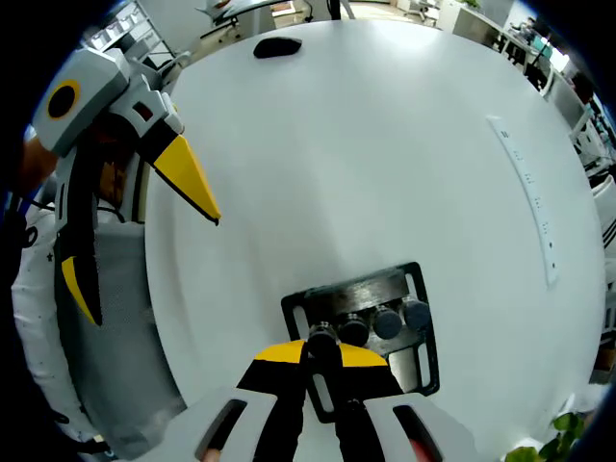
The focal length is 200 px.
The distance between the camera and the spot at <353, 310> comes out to 14.2 cm.
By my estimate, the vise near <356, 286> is 14.6 cm from the camera.
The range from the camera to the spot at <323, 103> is 22.4 cm.
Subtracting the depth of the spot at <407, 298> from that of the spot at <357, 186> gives 6.4 cm.
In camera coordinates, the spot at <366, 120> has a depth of 21.4 cm.
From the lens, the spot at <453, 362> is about 16.4 cm away.
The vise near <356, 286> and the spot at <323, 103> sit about 23.4 cm from each other.
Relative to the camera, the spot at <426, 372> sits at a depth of 16.4 cm.
